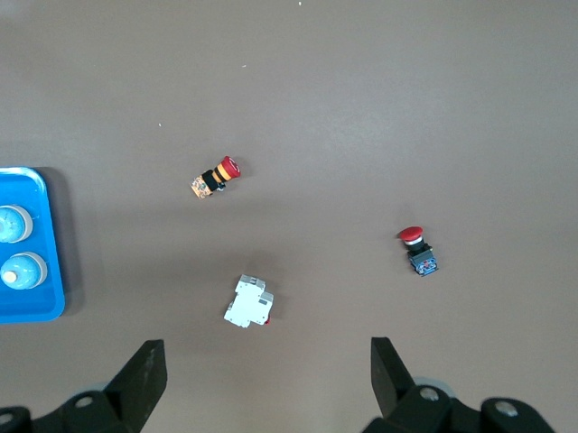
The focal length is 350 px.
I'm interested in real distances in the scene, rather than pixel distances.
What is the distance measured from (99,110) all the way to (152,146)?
10.2cm

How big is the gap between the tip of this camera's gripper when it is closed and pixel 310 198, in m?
0.438

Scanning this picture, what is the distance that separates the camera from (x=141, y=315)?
626 millimetres

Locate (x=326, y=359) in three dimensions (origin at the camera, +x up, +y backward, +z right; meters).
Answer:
(-0.259, -0.636, 0.065)

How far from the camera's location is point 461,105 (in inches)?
22.10

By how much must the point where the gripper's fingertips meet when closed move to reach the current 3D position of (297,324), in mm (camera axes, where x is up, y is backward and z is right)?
(-131, -462, 23)

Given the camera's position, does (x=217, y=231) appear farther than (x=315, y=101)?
Yes

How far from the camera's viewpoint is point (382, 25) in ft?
1.784

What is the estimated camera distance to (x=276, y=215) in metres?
0.595

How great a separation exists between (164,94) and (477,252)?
23.17 inches

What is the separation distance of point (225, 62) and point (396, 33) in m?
0.273

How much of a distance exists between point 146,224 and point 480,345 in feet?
2.072

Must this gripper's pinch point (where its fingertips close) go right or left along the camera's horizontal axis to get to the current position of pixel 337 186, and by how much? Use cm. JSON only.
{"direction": "right", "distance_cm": 8.8}

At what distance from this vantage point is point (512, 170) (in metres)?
0.577

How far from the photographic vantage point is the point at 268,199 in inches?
23.25

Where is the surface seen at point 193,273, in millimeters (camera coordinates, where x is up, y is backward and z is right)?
(-98, -613, -171)

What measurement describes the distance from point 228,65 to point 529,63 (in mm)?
480

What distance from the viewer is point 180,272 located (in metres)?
0.613

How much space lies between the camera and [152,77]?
1.838ft

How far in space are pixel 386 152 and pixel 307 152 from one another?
0.131 m

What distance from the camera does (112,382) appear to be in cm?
11.6

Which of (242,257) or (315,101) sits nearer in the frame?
(315,101)

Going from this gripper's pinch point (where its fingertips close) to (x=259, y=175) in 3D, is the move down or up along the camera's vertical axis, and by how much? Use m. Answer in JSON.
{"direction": "up", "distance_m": 0.131}

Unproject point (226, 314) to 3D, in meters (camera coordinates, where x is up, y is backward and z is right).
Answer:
(-0.162, -0.586, -0.109)

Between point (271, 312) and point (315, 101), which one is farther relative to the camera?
point (271, 312)
